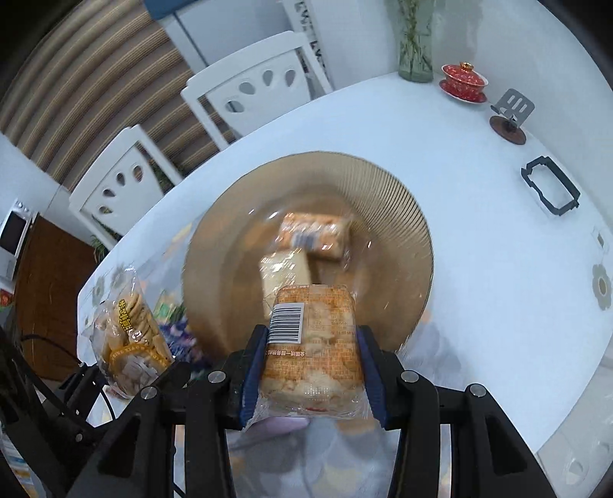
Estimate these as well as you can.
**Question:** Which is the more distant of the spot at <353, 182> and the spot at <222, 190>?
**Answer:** the spot at <222, 190>

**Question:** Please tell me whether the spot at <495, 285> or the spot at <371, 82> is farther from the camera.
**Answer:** the spot at <371, 82>

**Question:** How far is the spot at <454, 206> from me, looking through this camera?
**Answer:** about 275 millimetres

